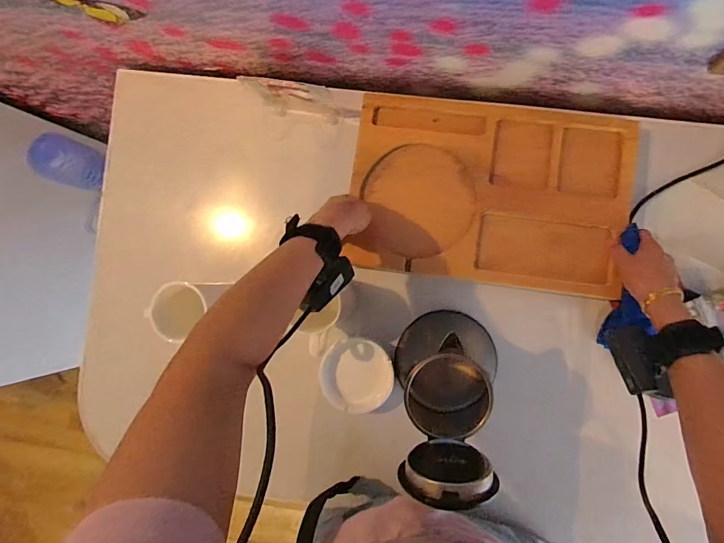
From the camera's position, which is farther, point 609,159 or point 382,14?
point 609,159

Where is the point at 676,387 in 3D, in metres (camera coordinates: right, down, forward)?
(0.310, 0.114, 0.372)

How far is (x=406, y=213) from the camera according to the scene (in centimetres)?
54.9

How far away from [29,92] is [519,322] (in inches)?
40.51

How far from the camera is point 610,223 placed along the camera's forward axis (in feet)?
1.64

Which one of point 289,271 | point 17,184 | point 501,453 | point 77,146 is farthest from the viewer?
point 17,184

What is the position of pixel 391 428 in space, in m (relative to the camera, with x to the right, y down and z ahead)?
(0.047, 0.230, 0.606)

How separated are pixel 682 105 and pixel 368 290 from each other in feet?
1.61

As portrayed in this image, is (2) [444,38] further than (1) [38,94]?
No

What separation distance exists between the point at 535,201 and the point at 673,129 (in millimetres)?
211

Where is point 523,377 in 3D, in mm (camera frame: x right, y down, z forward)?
(227, 148, 552)

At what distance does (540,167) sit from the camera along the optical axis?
518 mm

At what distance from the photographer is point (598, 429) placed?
1.748 ft

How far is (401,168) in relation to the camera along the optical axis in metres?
0.56

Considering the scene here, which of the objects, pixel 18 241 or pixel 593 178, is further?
pixel 18 241

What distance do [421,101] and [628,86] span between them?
0.27 m

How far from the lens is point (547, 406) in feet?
1.79

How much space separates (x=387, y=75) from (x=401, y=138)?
91 millimetres

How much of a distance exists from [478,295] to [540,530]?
1.064 feet

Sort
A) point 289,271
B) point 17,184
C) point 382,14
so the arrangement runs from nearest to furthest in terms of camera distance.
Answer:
1. point 289,271
2. point 382,14
3. point 17,184

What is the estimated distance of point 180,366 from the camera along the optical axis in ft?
1.00

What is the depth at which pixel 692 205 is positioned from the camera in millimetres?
498

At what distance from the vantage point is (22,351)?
3.454ft
